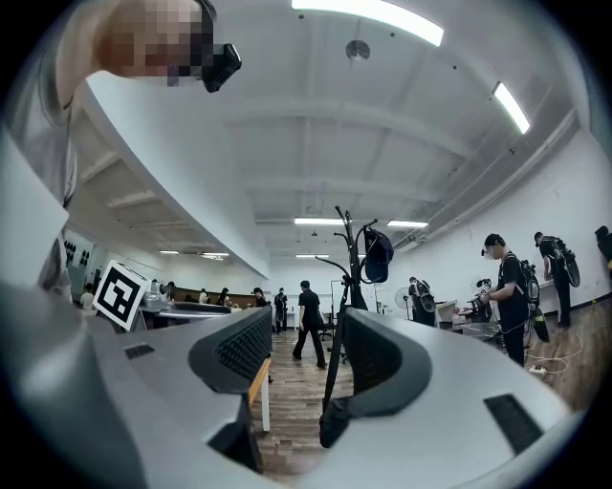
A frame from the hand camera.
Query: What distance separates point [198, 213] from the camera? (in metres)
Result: 1.633 m
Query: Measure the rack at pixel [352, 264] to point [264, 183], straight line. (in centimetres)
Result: 298.9 cm
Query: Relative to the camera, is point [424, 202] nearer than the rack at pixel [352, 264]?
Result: no
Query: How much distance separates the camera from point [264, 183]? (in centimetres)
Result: 304.0 cm
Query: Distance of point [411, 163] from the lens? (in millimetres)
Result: 2498 mm
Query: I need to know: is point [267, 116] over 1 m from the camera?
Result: yes
